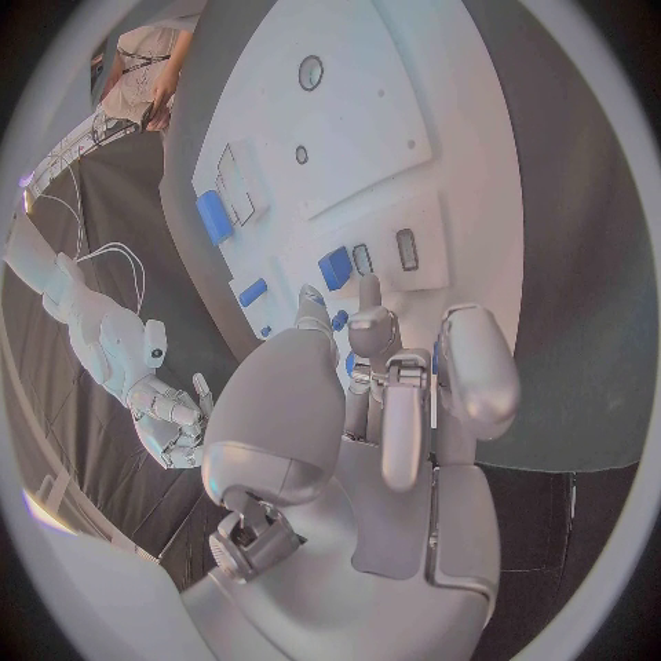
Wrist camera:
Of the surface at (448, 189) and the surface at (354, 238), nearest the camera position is the surface at (448, 189).
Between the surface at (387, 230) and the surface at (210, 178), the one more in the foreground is the surface at (387, 230).
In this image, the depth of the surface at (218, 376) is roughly 99.3 cm.
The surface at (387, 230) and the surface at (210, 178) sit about 26.5 cm from each other.
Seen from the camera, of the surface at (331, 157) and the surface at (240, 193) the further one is the surface at (240, 193).
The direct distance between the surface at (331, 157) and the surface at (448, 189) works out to 8.0 cm.
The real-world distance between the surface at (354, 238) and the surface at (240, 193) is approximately 13.1 cm.
